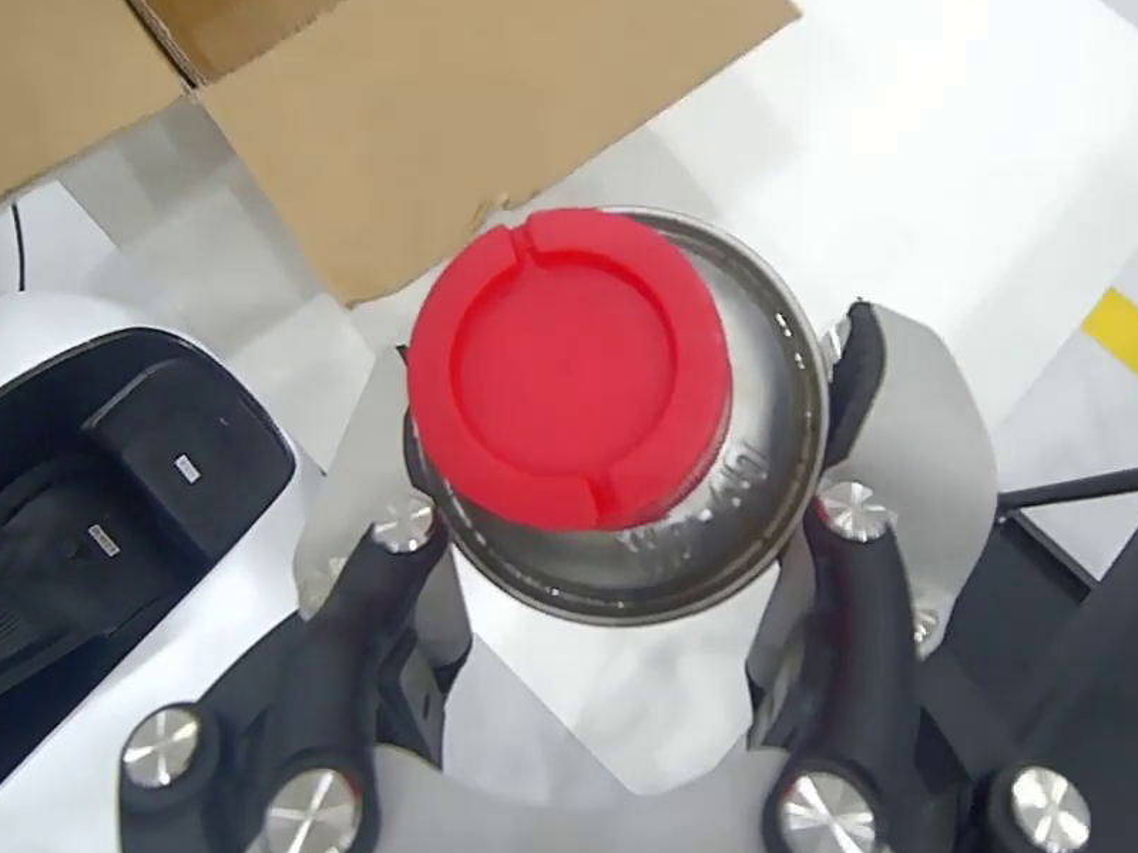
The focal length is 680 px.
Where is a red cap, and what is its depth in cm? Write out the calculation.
Pixel: (570, 368)
Endpoints: (409, 369), (729, 369)
Size in pixels = 729 - 409 = 320 px
Actual size ≈ 4.0 cm
Depth = focal length × actual size / size in pixels = 680 × 4.0 / 320 = 8.5 cm
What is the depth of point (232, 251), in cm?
42.9
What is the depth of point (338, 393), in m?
0.411
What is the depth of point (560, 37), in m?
0.283
